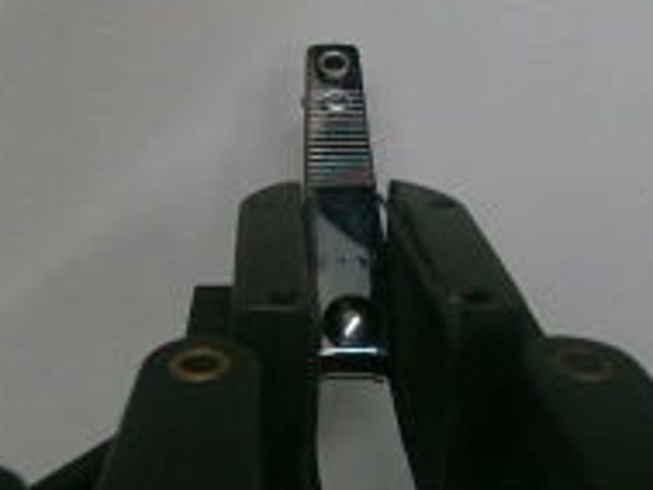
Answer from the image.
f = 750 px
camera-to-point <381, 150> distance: 13.8 centimeters.
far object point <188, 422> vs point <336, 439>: Point <336, 439>.
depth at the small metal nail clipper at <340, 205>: 9.8 centimeters.
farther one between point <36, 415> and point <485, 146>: Point <485, 146>.
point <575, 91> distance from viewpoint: 15.0 centimeters.
